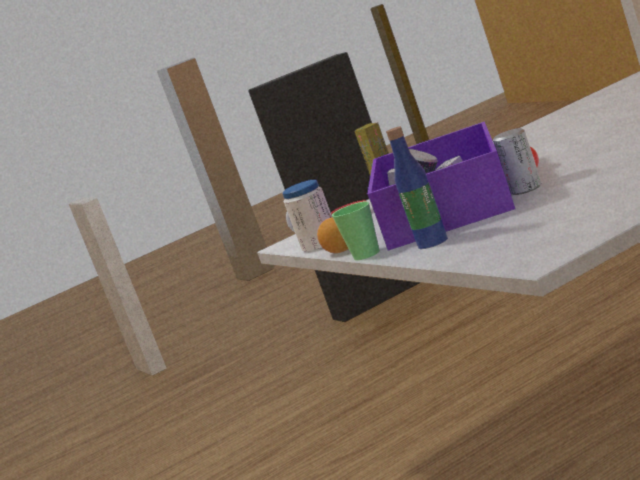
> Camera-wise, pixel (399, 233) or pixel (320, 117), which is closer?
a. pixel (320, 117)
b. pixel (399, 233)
b
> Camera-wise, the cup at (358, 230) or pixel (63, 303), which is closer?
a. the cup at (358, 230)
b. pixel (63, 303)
a
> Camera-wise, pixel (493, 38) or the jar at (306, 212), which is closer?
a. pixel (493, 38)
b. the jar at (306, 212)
b
